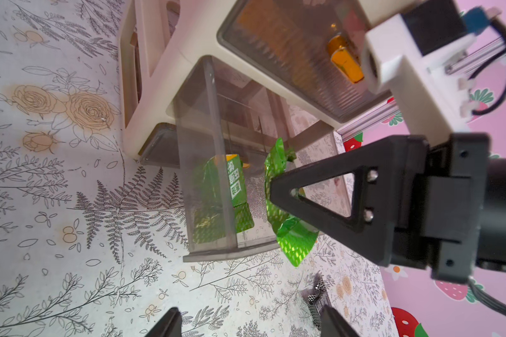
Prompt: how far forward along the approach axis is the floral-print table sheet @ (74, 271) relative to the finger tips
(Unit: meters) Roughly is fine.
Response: 0.07 meters

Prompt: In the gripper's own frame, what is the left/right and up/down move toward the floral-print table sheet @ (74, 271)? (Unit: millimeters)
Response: left by 147 millimeters; down by 42 millimeters

